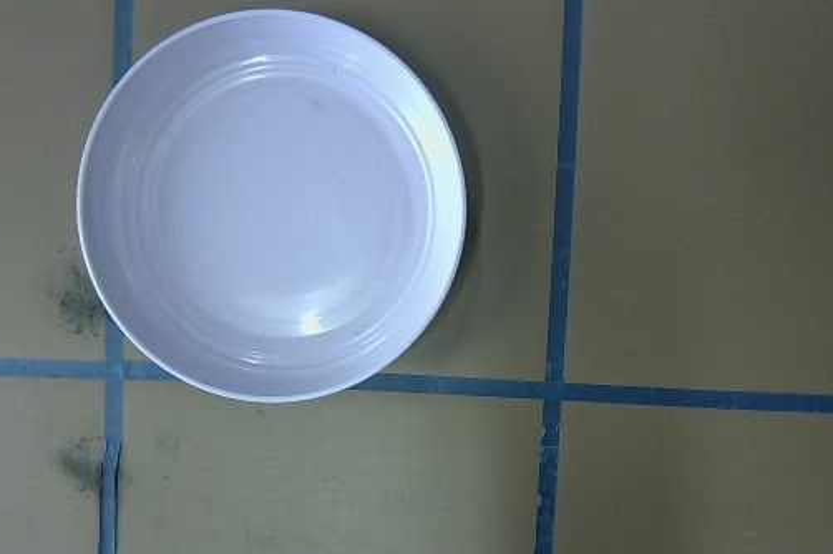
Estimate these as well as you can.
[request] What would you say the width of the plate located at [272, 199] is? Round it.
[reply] My estimate is 20 centimeters.
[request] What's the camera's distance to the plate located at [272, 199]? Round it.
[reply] Around 41 centimeters.
